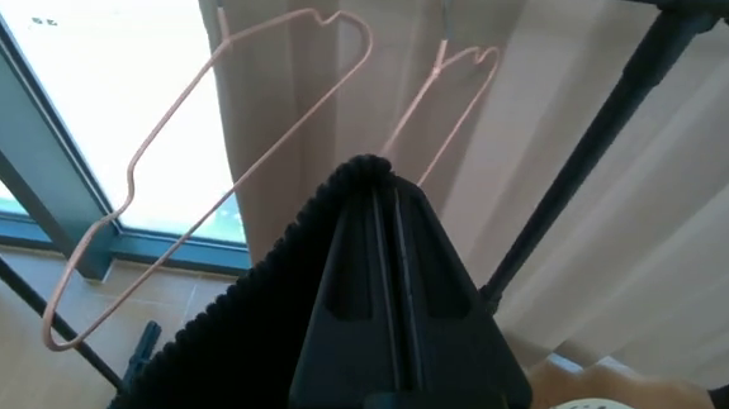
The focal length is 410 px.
nearer of point 129,257 and point 510,63: point 510,63
nearest pick (point 218,232, point 209,133): point 209,133
range to point 230,96: 60.6cm
point 596,84 camera depth: 54.5cm
point 56,262 z distance from camera: 135.7cm
Distance (point 218,232, point 56,262): 57.7cm
